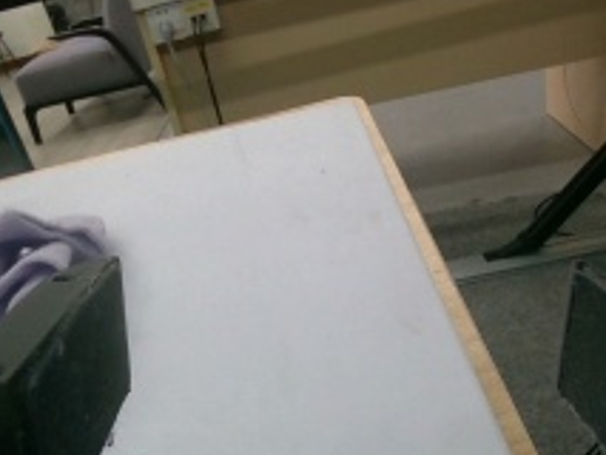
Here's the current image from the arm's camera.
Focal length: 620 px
I need to know which is nearer the camera, the wooden counter located at (376, 21) or the surface at (72, 254).
(A) the surface at (72, 254)
(B) the wooden counter located at (376, 21)
=> (A)
Please tell me the depth of the surface at (505, 393) as seen from the camera.
(A) 8 centimetres
(B) 2 centimetres
(C) 4 centimetres
(D) 17 centimetres
=> (D)
Find the distance between the surface at (522, 69) and the camera.
(A) 166 centimetres
(B) 91 centimetres
=> (A)
what is distance of the surface at (166, 12) to the camera
(A) 249 centimetres
(B) 93 centimetres
(C) 152 centimetres
(D) 407 centimetres
=> (C)
What distance separates the surface at (320, 140) from the camera?
(A) 20 centimetres
(B) 40 centimetres
=> (B)
i need the depth for the surface at (541, 325)
(A) 44 centimetres
(B) 202 centimetres
(C) 122 centimetres
(D) 73 centimetres
=> (C)
